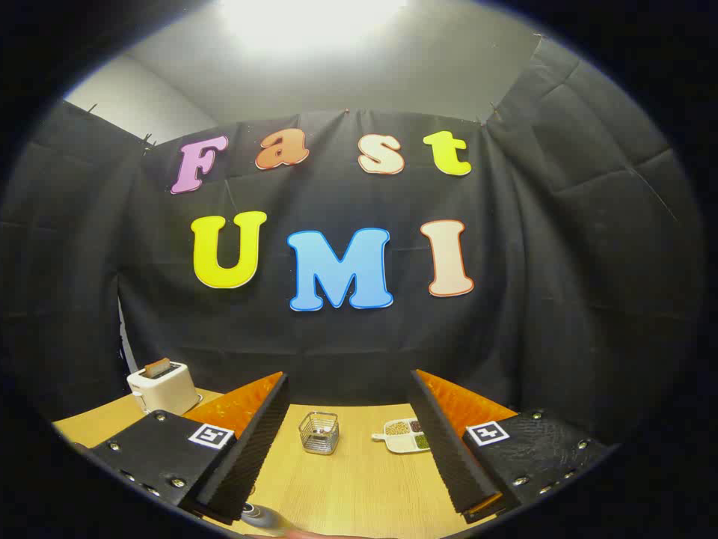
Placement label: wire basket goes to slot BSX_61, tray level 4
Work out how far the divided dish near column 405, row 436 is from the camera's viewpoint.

0.453 meters

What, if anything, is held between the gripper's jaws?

The gripper isn't holding anything.

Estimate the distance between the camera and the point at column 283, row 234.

0.799 meters

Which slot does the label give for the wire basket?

Slot BSX_61

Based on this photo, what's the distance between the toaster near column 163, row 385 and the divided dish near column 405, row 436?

0.652 meters

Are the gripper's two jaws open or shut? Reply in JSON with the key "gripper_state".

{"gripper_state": "open"}

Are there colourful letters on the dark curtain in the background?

Yes, colourful letters are fixed to the dark curtain.

